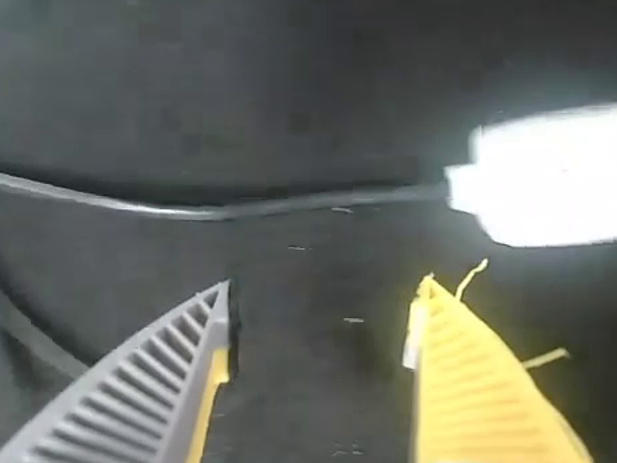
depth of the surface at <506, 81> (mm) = 164
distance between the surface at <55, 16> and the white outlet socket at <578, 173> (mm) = 139
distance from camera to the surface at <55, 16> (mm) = 156
